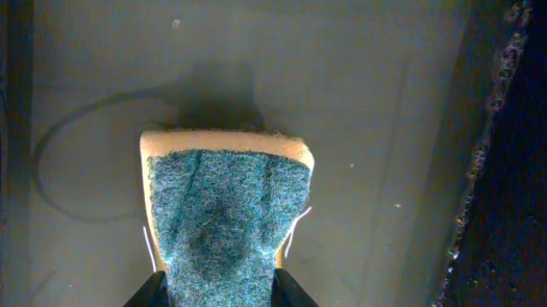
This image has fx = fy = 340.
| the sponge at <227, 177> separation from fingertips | 3.1 centimeters |
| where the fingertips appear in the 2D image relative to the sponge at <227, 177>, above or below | below |
